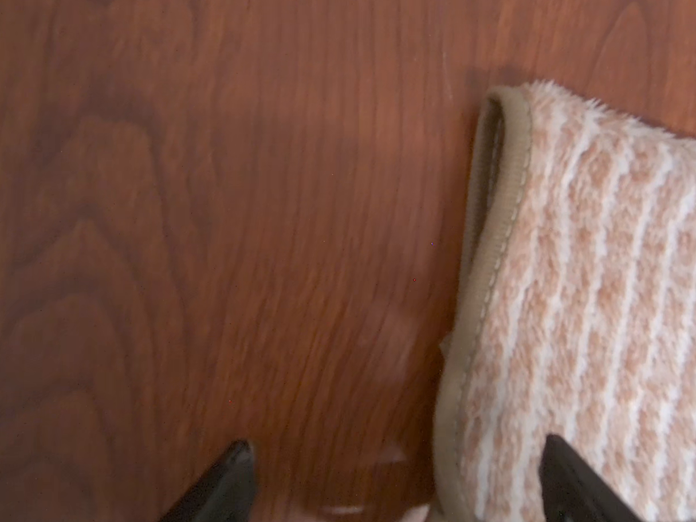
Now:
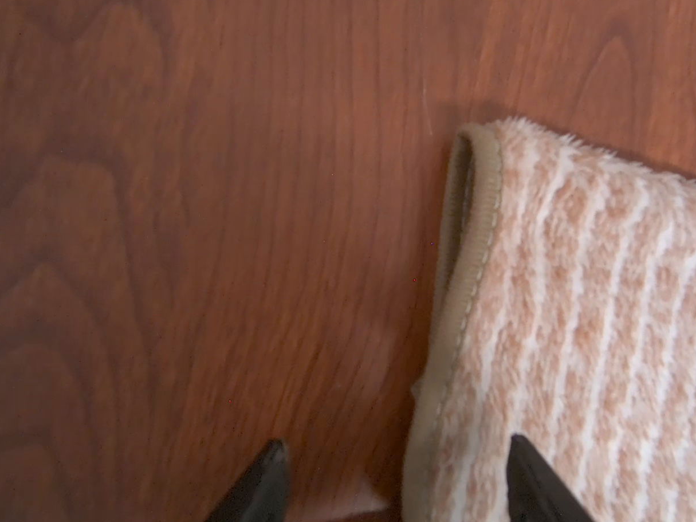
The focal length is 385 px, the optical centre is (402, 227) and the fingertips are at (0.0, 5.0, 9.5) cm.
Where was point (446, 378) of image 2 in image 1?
[475, 332]
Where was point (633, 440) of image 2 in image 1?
[653, 401]
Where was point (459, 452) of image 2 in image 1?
[487, 405]
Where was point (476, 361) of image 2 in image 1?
[504, 318]
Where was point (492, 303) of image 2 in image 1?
[520, 261]
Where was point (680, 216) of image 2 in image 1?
out of view
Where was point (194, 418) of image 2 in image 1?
[227, 369]
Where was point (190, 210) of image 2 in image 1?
[221, 170]
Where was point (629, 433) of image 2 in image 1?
[649, 394]
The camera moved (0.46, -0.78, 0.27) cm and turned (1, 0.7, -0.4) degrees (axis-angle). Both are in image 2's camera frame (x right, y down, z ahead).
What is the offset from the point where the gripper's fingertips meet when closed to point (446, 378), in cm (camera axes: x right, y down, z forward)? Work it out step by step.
Match in image 1: (475, 332)
Lens distortion: small, but non-square pixels can throw off triangulation
Depth by eye ≈ 9.6 cm
Right of the camera ≈ 1.1 cm
Down from the camera ≈ 3.5 cm
From the fingertips = (right, down, depth) - fingertips = (1.1, 3.5, 9.6) - (0.0, 5.0, 9.5) = (1.1, -1.5, 0.1) cm
Is that point where the fingertips would close? maybe
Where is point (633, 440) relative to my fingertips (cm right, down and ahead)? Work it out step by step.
Match in image 1: (653, 401)
Lens distortion: small, but non-square pixels can throw off triangulation
Depth by eye ≈ 11.3 cm
Right of the camera ≈ 6.8 cm
Down from the camera ≈ 5.9 cm
From the fingertips = (right, down, depth) - fingertips = (6.8, 5.9, 11.3) - (0.0, 5.0, 9.5) = (6.8, 0.9, 1.8) cm
Is that point where the fingertips would close? no
